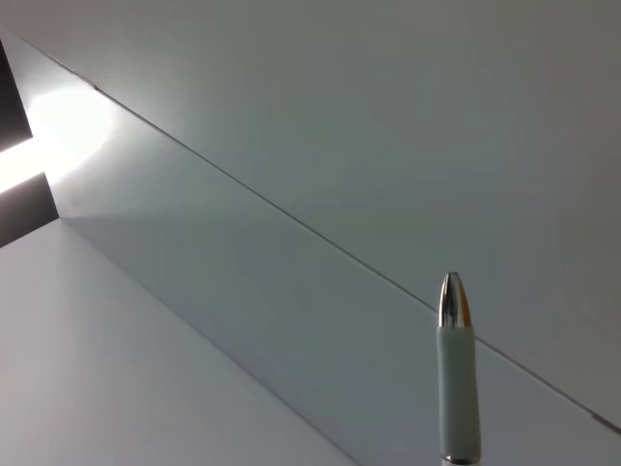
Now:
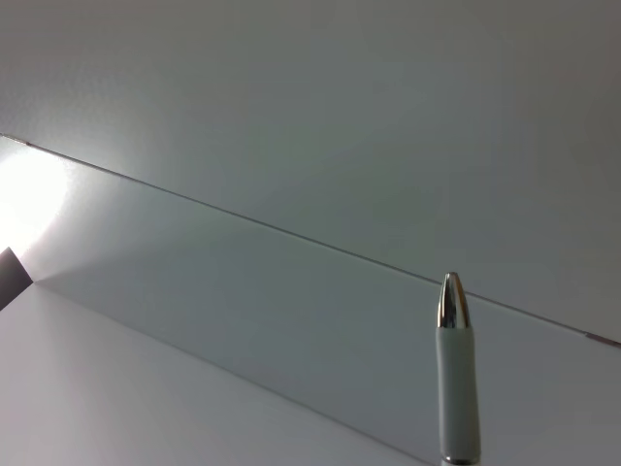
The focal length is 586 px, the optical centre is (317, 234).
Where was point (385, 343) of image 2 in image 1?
[386, 367]
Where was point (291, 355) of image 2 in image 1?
[289, 354]
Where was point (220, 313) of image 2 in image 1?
[231, 294]
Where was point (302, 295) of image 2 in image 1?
[316, 299]
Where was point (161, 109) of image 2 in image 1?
[228, 84]
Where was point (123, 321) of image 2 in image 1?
[135, 277]
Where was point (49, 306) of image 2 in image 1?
[68, 244]
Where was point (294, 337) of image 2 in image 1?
[297, 337]
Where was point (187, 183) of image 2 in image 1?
[233, 161]
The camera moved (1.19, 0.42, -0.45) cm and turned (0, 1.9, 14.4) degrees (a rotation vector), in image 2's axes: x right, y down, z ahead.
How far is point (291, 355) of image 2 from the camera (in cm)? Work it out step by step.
In image 1: (289, 354)
Lens distortion: small
With the camera's turn undone = (289, 354) rotated by (0, -1.9, -14.4) degrees = (300, 360)
Disparity in x = 300 − 291 = 9 px, too small to triangulate
Depth by eye ≈ 79.8 cm
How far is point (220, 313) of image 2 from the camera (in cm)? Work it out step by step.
In image 1: (231, 294)
Lens distortion: small
With the camera's turn undone = (231, 294) rotated by (0, -1.9, -14.4) degrees = (229, 316)
Disparity in x = 229 − 220 = 9 px, too small to triangulate
Depth by eye ≈ 81.2 cm
